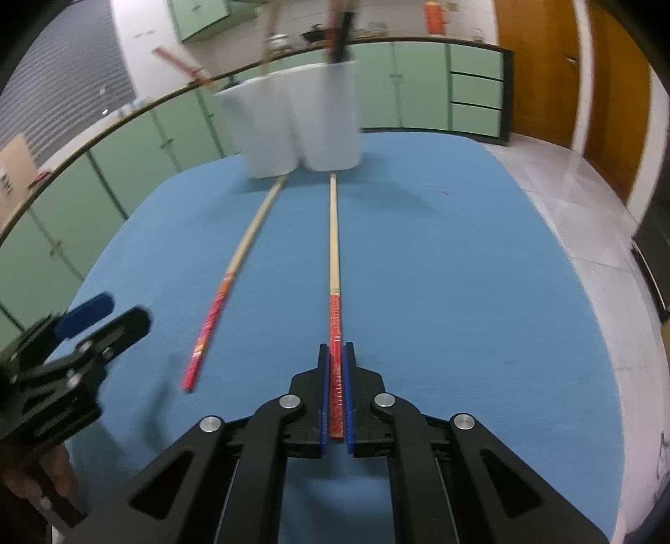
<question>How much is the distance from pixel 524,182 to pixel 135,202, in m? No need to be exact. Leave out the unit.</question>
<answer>2.29</answer>
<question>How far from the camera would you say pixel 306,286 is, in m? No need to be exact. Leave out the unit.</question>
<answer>0.17</answer>
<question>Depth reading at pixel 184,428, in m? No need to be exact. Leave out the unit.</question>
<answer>0.12</answer>
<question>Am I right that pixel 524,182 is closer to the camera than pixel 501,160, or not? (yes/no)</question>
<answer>yes</answer>
